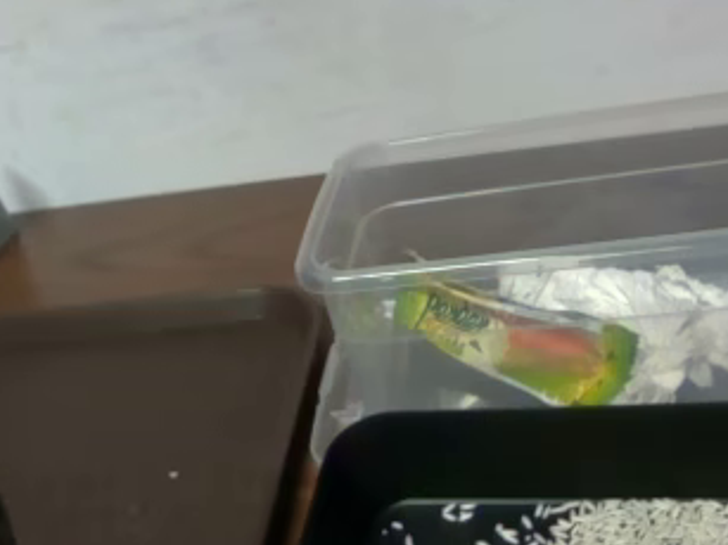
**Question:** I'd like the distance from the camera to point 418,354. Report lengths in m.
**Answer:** Around 0.314 metres.

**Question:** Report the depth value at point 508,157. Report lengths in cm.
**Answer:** It's roughly 38.9 centimetres from the lens.

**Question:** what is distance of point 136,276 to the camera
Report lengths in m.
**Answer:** The depth is 0.542 metres.

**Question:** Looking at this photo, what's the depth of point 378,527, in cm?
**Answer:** About 30.7 centimetres.

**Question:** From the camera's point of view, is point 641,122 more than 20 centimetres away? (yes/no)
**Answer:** yes

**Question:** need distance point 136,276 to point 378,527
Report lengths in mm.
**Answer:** I get 303 millimetres.

